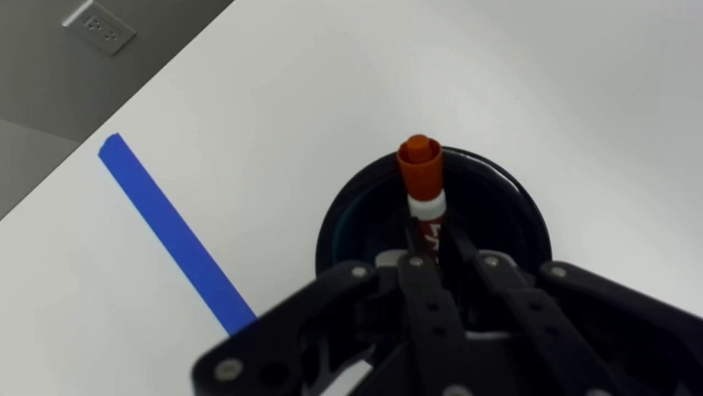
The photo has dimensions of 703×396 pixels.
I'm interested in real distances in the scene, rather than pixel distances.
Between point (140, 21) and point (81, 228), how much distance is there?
25.52 inches

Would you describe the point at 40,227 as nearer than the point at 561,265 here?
No

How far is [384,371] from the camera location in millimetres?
86

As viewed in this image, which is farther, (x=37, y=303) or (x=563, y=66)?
(x=37, y=303)

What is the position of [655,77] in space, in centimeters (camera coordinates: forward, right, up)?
(25.1, 18.8, 7.6)

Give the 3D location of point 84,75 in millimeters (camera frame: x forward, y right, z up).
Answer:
(797, -534, 246)

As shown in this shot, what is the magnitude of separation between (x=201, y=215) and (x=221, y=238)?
23 mm

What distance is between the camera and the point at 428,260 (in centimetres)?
12.7

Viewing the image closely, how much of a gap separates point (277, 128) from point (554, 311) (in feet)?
0.75

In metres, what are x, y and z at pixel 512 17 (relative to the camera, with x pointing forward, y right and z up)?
(0.270, 0.105, 0.122)

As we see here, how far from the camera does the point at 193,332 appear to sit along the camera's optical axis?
0.28 metres

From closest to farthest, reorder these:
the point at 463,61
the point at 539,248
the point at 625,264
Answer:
the point at 539,248 → the point at 625,264 → the point at 463,61

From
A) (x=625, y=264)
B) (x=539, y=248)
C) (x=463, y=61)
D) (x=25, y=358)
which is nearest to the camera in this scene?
(x=539, y=248)

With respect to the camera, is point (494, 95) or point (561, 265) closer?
point (561, 265)

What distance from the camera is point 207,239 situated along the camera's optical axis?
28.5cm

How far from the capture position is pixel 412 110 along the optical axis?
27.3 cm

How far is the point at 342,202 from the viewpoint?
189 mm

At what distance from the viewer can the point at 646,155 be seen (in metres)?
0.25

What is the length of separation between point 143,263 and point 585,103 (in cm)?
31.9

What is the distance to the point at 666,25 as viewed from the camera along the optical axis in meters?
0.25

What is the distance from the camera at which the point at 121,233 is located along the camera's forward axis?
296 millimetres

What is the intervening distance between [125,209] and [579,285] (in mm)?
297

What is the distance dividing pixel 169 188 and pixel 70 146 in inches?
30.91
